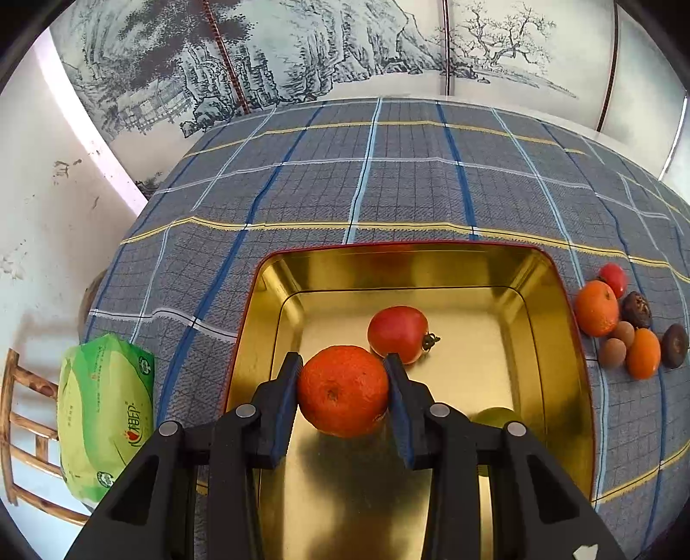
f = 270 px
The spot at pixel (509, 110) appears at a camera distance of 33.9 centimetres.
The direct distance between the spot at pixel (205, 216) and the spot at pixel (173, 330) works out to 14.6 centimetres.
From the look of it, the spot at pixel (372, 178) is 25.1 centimetres from the camera.
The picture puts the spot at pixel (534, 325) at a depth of 14.0 centimetres.
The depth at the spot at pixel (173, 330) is 16.6 centimetres.
